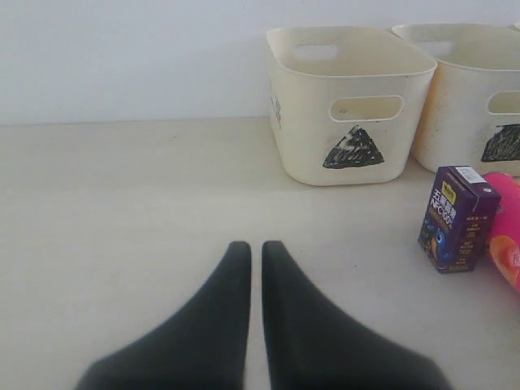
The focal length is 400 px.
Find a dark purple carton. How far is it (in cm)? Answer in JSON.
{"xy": [463, 203], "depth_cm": 33.9}
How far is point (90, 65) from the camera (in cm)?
63.0
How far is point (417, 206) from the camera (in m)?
0.466
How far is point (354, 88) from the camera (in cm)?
41.6
